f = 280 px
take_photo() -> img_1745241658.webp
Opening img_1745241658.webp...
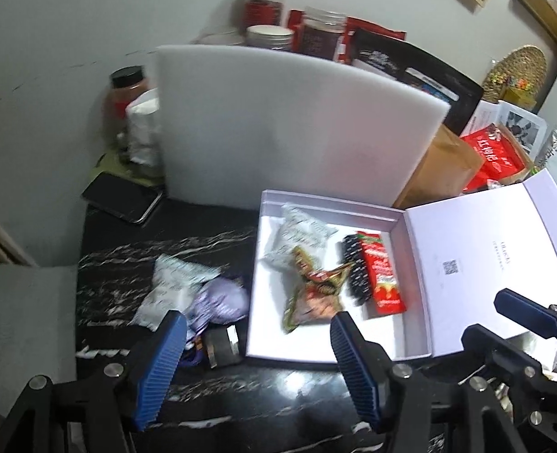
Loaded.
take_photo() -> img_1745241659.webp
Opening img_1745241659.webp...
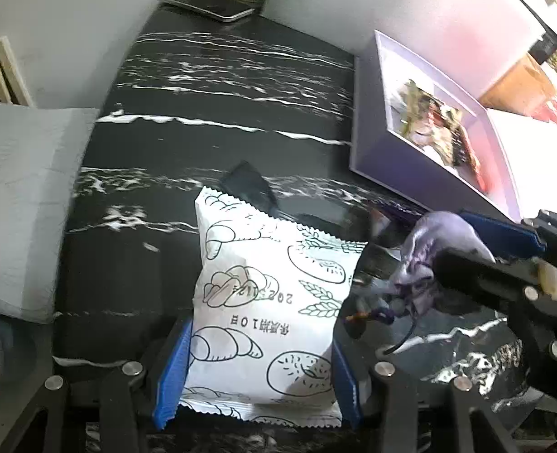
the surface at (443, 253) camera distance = 10.3 cm
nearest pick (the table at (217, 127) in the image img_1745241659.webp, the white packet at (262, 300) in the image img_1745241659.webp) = the white packet
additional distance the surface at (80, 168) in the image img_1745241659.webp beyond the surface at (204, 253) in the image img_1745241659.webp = 5.6 cm
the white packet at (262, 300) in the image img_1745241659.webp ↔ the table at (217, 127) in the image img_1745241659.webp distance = 16.8 cm
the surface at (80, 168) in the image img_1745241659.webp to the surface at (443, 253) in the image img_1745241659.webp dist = 23.5 cm
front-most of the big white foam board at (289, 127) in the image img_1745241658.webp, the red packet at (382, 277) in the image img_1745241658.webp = the big white foam board
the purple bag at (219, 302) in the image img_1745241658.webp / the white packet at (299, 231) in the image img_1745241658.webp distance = 13.9 cm
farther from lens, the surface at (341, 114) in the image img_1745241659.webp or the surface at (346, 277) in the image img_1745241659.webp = the surface at (341, 114) in the image img_1745241659.webp
